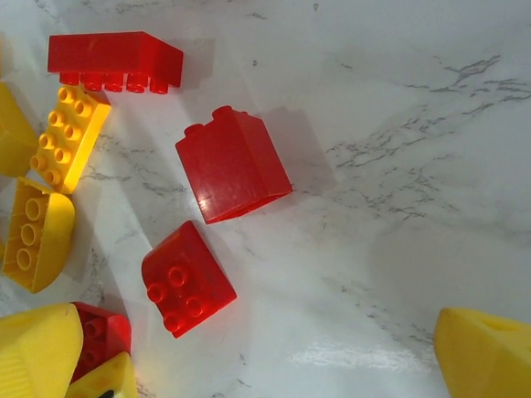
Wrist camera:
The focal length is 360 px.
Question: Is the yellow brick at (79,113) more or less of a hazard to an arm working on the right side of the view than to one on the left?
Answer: less

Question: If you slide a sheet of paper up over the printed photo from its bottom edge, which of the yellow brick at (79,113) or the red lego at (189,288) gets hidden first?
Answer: the red lego

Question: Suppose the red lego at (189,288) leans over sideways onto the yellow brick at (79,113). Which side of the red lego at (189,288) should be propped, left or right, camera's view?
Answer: left

